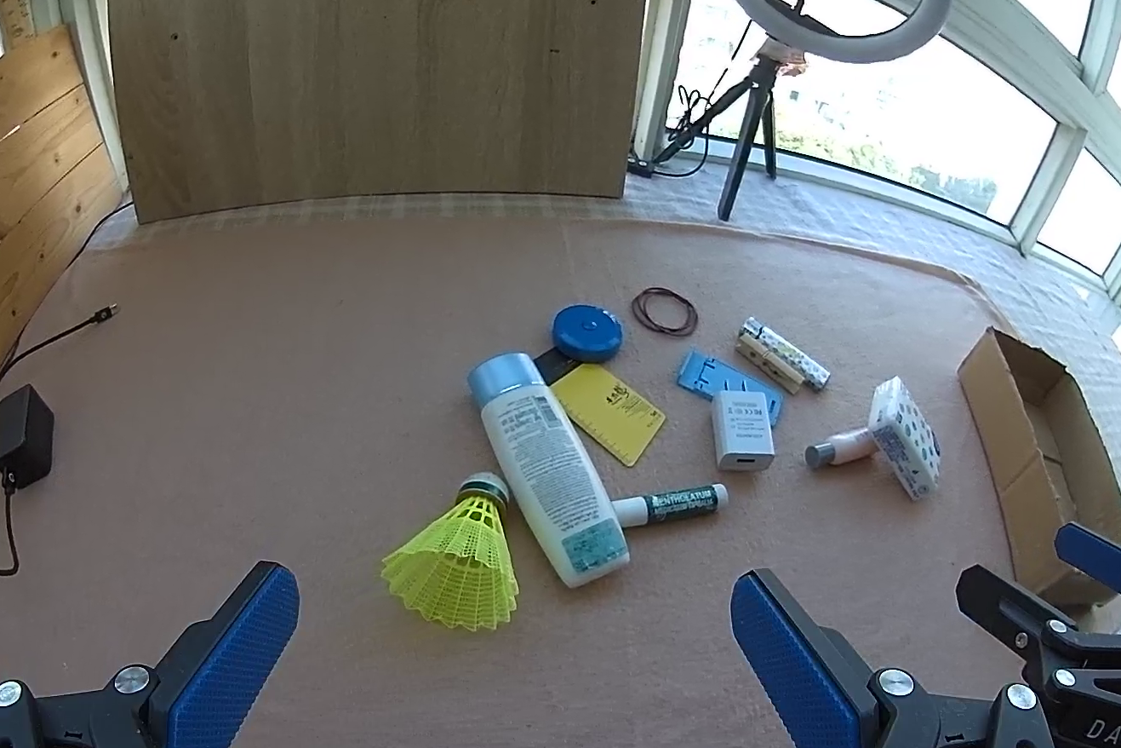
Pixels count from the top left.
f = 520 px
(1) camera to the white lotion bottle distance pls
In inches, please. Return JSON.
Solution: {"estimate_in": 10.9}
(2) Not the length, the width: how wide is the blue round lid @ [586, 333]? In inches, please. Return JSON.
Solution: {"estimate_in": 2.0}
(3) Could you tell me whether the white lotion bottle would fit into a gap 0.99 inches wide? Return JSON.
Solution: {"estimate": false}
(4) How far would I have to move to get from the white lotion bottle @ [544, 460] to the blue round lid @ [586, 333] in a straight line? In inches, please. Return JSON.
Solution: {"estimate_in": 4.7}
